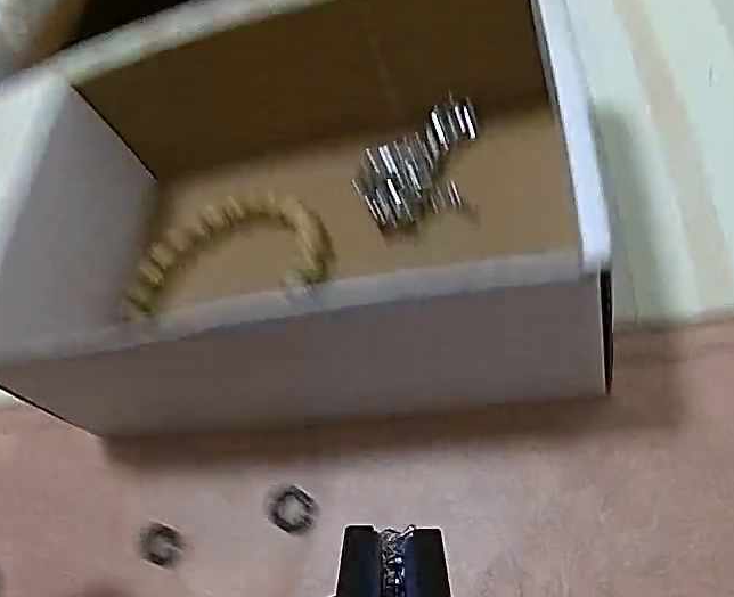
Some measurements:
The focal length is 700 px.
Relative to the camera, the spot at (260, 276) sits at a depth of 23.9cm.
Comparing the spot at (148, 129) with the spot at (675, 346), the object at greater depth is the spot at (148, 129).
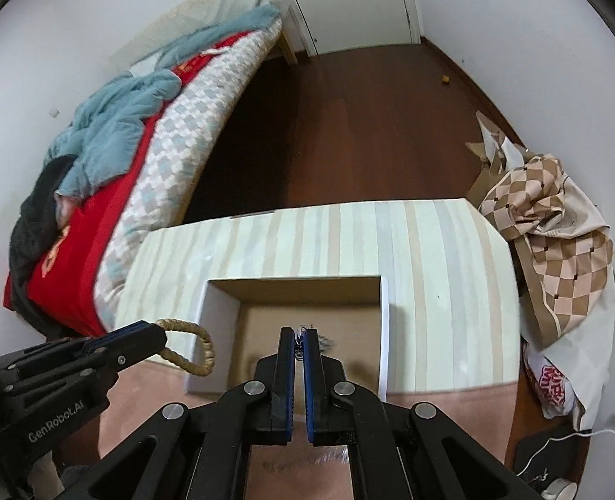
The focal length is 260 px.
Relative to the camera, the spot at (513, 308) sits at a depth of 20.6cm.
Comparing the spot at (435, 363) with the spot at (175, 399), the object at greater depth is the spot at (175, 399).
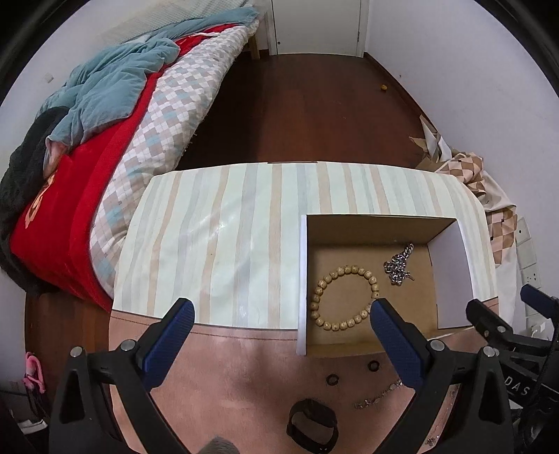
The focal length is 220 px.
Relative to the camera, the spot at (367, 341) sits at a depth of 19.1cm.
Comparing the spot at (109, 307) with the spot at (359, 360), the object at greater depth is the spot at (109, 307).
